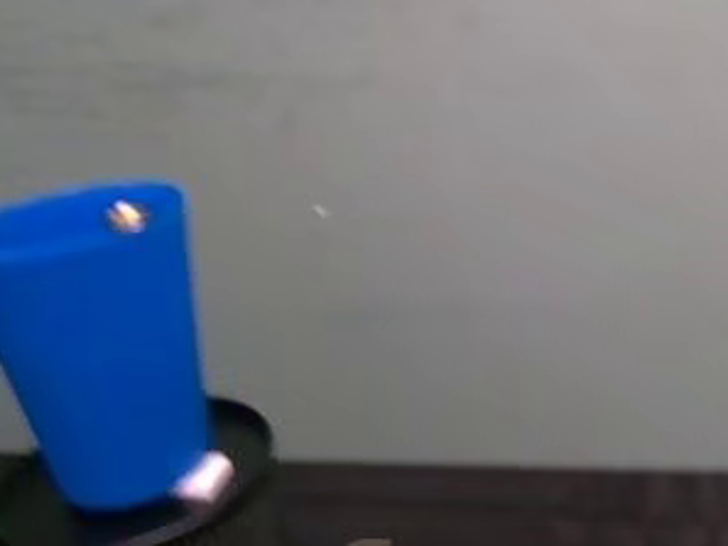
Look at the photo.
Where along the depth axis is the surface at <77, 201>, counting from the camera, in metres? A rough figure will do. 0.31 meters
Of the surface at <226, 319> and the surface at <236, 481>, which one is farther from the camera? The surface at <226, 319>
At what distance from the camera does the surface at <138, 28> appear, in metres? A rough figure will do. 0.77 meters
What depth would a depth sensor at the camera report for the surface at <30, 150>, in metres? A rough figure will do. 0.84 meters
